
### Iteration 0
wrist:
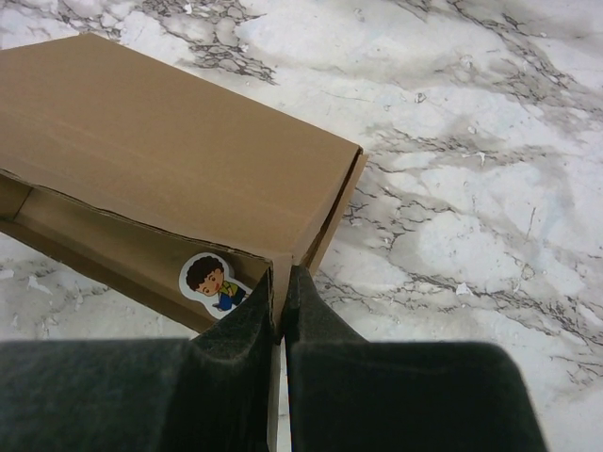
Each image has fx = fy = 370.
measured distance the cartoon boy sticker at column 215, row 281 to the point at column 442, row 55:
8.7 in
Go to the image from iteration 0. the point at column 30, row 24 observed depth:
10.9 in

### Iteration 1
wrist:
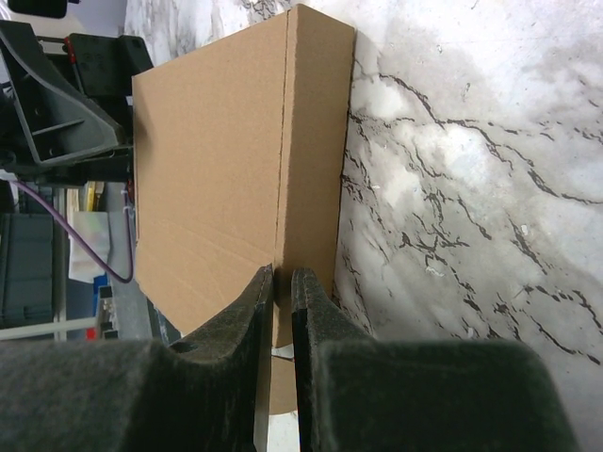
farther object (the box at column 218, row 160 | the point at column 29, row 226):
the point at column 29, row 226
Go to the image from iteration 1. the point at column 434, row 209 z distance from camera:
4.8 in
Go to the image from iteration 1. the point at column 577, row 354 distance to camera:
3.5 in

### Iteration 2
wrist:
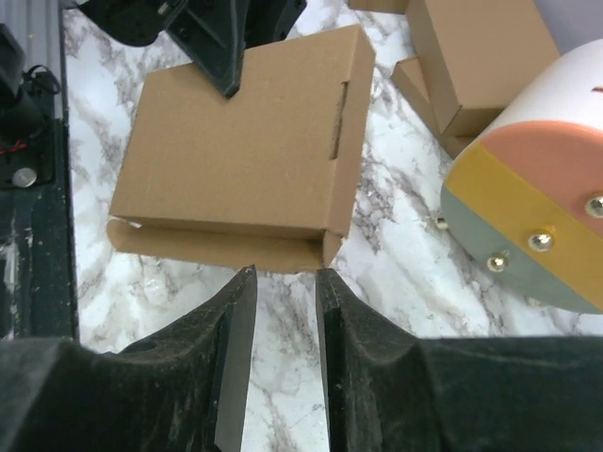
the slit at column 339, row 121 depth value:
8.5 in
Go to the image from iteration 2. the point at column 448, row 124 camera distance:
20.2 in
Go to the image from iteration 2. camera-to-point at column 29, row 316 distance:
17.0 in
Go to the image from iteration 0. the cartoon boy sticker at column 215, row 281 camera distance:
8.6 in
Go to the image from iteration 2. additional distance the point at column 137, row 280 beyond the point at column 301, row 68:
8.7 in
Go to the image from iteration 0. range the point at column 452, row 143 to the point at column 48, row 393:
10.3 in
